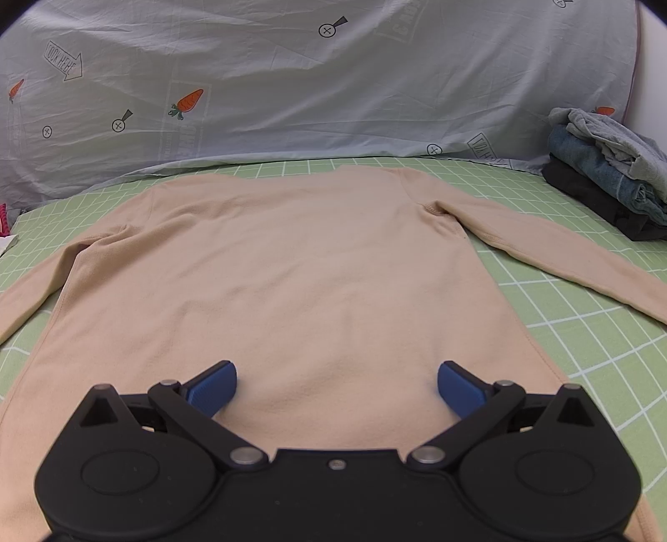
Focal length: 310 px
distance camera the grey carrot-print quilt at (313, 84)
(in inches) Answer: ~17.7 in.
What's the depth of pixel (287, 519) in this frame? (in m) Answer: ~0.040 m.
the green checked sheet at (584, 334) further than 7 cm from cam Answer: Yep.
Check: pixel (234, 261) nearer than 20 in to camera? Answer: Yep.
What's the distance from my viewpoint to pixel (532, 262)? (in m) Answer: ~0.242 m.
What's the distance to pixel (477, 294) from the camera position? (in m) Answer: ~0.209 m.
